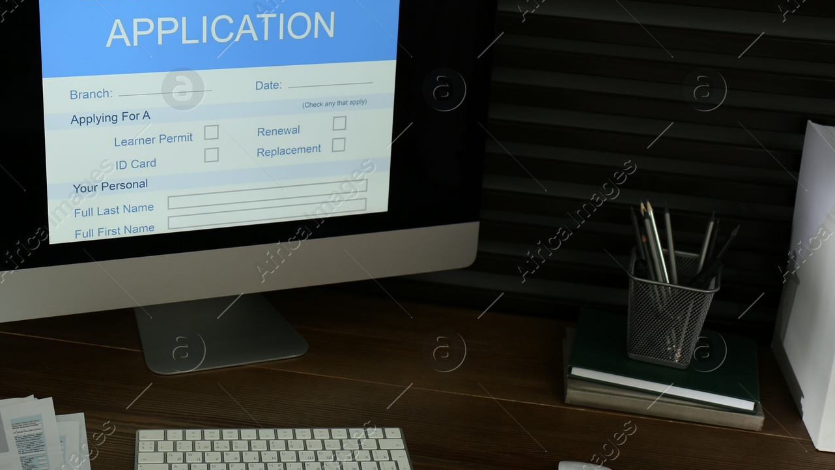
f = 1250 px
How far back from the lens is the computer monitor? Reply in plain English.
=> The camera sees the computer monitor at a depth of 1.32 m.
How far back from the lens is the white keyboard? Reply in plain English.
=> The camera sees the white keyboard at a depth of 1.23 m.
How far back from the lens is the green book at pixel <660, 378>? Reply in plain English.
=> The camera sees the green book at pixel <660, 378> at a depth of 1.38 m.
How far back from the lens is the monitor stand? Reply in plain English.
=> The camera sees the monitor stand at a depth of 1.45 m.
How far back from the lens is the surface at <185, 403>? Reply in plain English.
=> The camera sees the surface at <185, 403> at a depth of 1.33 m.
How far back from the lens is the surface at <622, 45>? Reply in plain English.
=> The camera sees the surface at <622, 45> at a depth of 1.49 m.
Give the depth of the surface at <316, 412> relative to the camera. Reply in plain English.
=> The range from the camera to the surface at <316, 412> is 1.32 m.
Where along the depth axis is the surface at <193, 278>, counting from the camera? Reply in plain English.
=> The z-distance from the camera to the surface at <193, 278> is 1.38 m.
